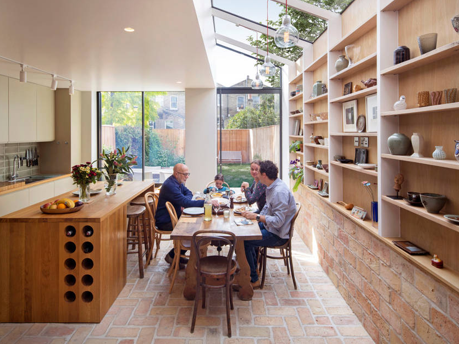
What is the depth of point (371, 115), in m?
2.636
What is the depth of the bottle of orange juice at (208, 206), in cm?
313.7
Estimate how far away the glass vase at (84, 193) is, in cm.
324.4
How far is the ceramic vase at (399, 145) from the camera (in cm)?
206.1
